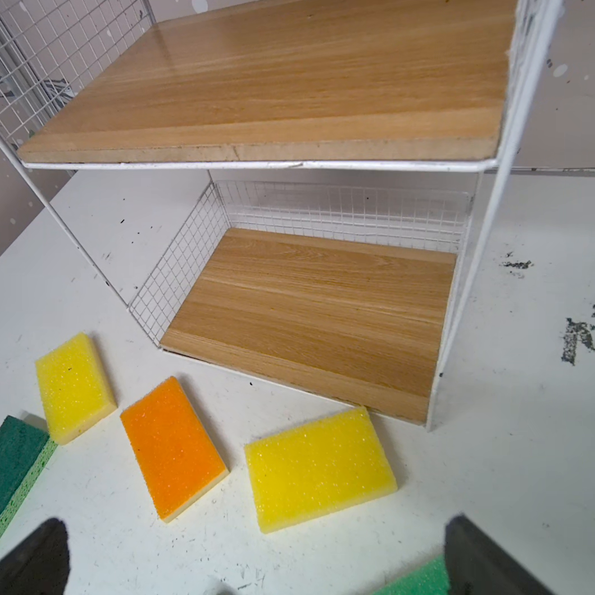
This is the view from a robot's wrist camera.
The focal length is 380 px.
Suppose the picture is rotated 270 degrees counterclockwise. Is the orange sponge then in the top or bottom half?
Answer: Top.
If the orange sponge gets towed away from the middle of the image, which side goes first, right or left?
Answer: Left.
